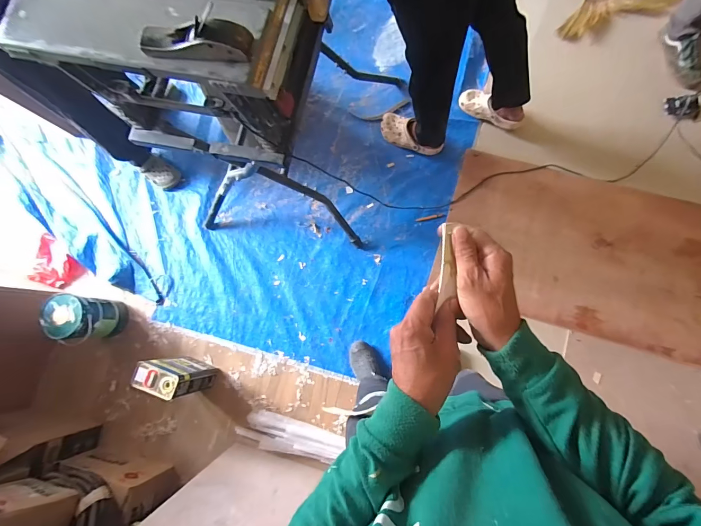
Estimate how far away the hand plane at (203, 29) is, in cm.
59.8
